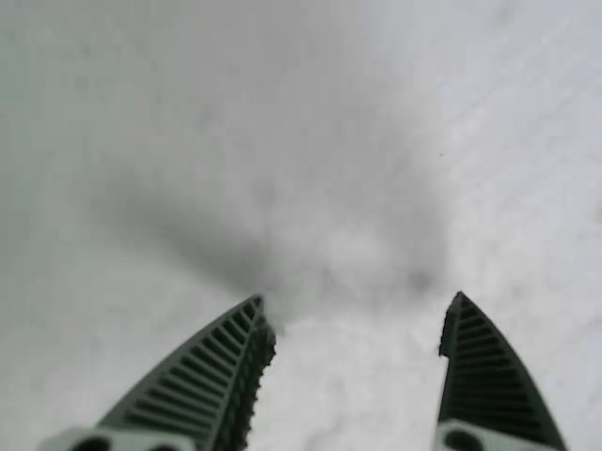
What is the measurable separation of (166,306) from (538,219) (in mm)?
119

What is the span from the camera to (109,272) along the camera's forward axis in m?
0.13

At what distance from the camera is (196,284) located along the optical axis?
134mm

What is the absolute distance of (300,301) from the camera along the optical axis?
0.14 metres

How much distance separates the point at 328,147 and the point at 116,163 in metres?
0.06

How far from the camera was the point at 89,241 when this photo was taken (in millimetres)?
129

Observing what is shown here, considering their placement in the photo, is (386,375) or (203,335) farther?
(386,375)

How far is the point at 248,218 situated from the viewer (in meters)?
0.13

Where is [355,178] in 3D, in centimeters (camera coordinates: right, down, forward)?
(1.9, -1.2, 12.6)

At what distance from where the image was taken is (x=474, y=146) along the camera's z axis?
0.408ft

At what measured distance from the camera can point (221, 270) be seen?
0.13m

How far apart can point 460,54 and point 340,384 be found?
111mm

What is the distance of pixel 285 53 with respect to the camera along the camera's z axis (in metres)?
0.12

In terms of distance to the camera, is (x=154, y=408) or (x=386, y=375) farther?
(x=386, y=375)

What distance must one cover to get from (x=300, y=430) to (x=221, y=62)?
0.13 meters

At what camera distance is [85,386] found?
14.5cm

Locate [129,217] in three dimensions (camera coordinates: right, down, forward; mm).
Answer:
(-49, -1, 127)

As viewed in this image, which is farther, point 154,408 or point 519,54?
point 519,54

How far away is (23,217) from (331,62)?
10.0 cm

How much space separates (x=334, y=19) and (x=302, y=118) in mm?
27

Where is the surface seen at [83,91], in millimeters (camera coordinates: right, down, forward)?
(-57, -35, 116)
